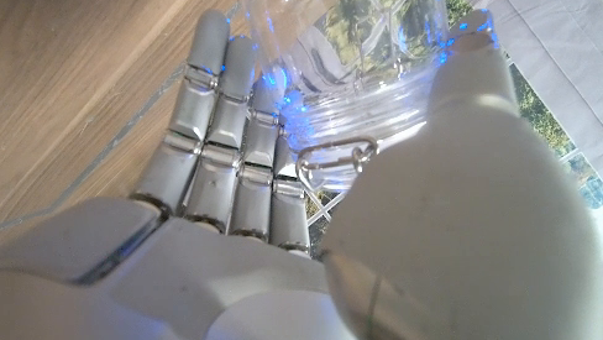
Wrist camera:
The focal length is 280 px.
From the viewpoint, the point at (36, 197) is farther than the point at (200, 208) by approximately 264 millimeters.
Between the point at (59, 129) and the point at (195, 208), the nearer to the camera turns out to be the point at (195, 208).
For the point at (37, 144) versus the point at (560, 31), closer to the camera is the point at (37, 144).
